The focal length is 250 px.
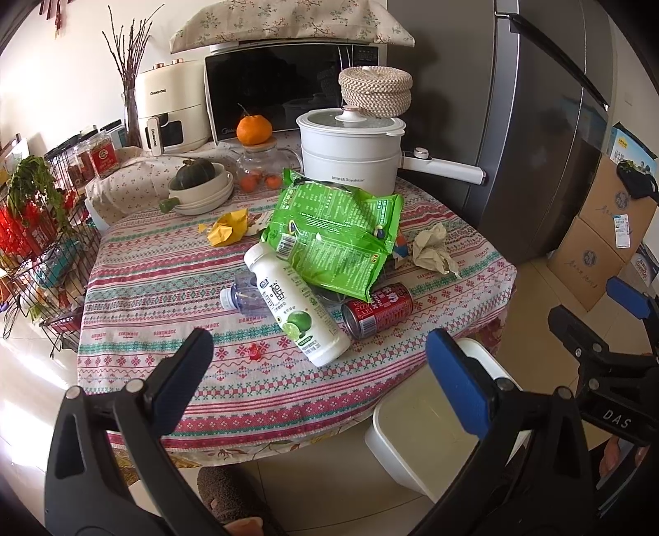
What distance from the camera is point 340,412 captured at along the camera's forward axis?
10.29 inches

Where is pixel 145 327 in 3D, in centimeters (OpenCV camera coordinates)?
(-27.2, 10.5, 31.8)

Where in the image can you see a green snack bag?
[333, 235]

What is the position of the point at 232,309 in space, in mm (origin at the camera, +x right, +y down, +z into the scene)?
(-117, 67, 327)

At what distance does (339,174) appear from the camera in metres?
0.474

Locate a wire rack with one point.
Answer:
[36, 248]

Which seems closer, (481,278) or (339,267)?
(339,267)

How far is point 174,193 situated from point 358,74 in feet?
1.585

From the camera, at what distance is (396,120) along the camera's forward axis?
477mm

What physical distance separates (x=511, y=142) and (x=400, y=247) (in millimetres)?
376

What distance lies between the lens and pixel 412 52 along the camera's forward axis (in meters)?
0.569

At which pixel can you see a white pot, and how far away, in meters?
(350, 155), 0.440 meters

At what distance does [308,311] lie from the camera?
0.276 metres

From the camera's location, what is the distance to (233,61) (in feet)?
1.420

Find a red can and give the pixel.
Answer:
(376,309)

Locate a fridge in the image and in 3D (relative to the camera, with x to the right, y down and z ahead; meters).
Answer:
(515, 124), at (0.420, -0.290, 0.360)

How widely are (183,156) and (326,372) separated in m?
0.660

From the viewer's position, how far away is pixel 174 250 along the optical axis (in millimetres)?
450

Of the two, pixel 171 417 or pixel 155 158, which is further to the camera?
pixel 155 158

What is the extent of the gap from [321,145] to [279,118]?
22.1 cm

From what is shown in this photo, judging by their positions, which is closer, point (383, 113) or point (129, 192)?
point (383, 113)

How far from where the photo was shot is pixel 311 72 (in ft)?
1.647

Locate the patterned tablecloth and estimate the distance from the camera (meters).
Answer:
[165,268], 0.413 meters
